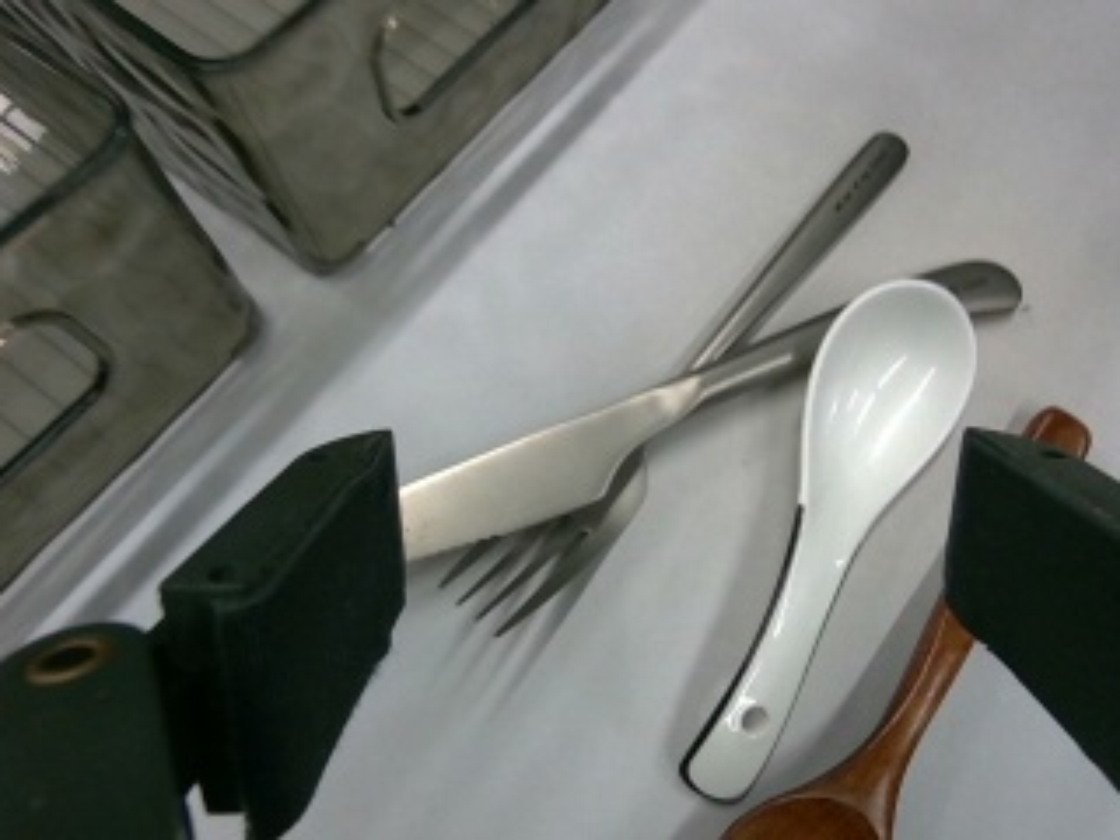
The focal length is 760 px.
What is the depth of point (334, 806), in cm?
16.8
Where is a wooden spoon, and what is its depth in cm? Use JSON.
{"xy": [841, 806], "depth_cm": 16.5}
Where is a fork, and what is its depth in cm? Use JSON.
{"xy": [572, 540], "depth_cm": 18.8}
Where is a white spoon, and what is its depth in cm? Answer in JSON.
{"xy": [897, 358], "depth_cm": 19.5}
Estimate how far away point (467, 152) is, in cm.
22.4
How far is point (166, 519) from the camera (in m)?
0.18
